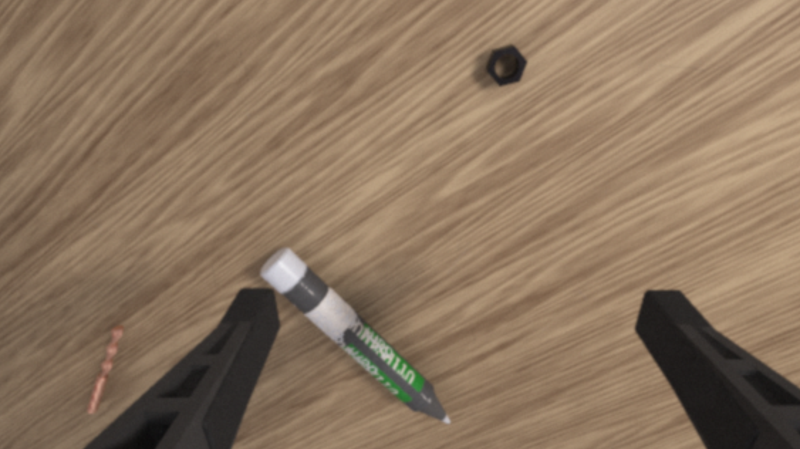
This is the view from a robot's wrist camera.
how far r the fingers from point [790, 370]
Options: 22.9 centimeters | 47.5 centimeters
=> 22.9 centimeters
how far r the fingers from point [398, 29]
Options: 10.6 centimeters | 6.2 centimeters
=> 10.6 centimeters
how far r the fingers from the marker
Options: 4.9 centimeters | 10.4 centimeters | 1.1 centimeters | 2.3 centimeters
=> 10.4 centimeters
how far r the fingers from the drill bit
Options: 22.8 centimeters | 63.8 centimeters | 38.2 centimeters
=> 22.8 centimeters
